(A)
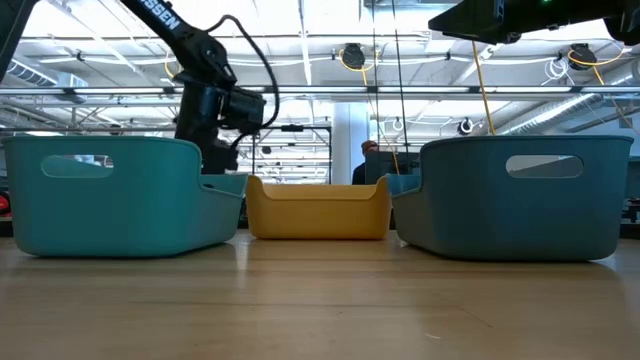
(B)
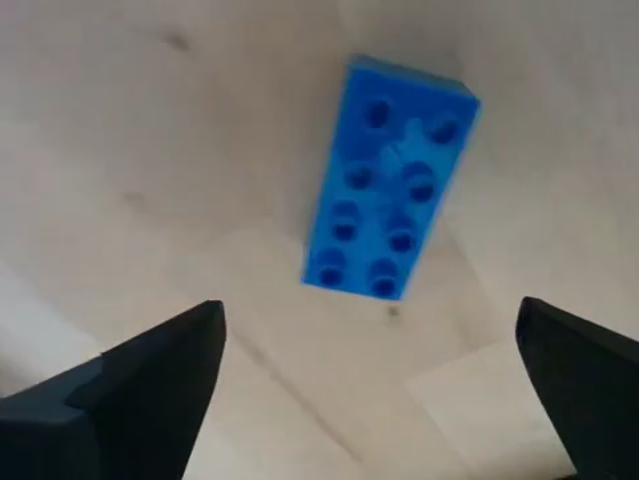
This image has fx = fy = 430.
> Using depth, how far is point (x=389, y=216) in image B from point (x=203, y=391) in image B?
3 inches
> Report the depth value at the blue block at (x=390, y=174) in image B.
5 inches
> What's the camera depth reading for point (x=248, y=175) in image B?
6 inches
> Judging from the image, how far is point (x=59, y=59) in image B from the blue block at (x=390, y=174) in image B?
4 inches
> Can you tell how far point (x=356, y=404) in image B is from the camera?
8 inches
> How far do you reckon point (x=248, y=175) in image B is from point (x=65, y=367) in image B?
5 inches
